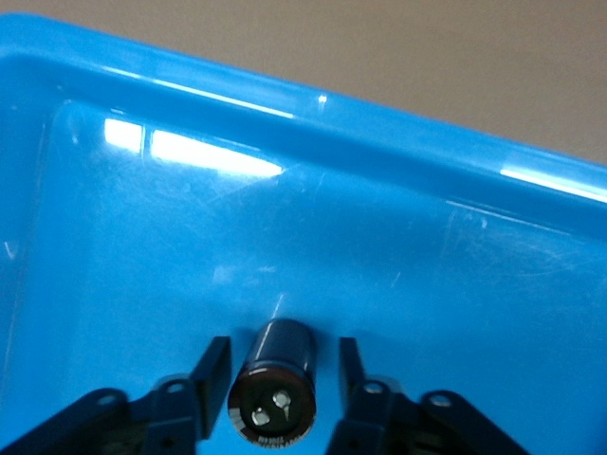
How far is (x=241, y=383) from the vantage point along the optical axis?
0.123 meters

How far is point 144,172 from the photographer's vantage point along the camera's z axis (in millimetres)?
160

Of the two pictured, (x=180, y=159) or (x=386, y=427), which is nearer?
(x=386, y=427)

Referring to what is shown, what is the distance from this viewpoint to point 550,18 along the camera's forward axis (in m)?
0.147

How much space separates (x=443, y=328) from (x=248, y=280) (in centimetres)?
9.0

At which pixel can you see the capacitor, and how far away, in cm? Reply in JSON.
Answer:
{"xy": [275, 385], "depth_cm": 12.2}

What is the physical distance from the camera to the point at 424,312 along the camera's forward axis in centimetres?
16.4

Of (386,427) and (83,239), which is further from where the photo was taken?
(83,239)

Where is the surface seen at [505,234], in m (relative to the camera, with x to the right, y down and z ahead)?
(0.086, 0.001, 0.158)

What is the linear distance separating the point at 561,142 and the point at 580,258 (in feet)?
0.167

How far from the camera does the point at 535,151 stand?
12.6 centimetres

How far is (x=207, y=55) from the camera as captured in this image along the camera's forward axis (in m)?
0.154

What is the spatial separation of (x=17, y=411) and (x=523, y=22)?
0.940 feet

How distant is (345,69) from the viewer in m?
0.152

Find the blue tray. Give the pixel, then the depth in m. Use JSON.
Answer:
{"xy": [379, 246], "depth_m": 0.161}

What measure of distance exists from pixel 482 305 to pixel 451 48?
0.110m

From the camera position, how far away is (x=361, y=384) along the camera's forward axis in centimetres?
12.0

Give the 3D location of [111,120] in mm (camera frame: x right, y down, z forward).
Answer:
(-84, -48, 158)
